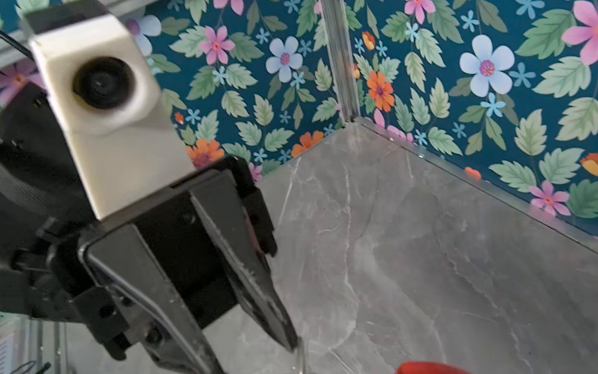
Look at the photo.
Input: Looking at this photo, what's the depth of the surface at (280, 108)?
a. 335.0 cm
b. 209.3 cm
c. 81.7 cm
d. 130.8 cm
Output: c
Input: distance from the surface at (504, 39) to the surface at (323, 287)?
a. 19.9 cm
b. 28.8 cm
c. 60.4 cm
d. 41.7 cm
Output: d
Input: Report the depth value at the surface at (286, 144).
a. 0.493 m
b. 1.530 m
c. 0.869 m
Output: c
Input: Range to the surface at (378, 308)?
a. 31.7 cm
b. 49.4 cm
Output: b
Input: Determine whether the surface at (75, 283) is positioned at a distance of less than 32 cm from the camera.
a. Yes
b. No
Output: a
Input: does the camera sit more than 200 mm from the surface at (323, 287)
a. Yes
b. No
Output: a
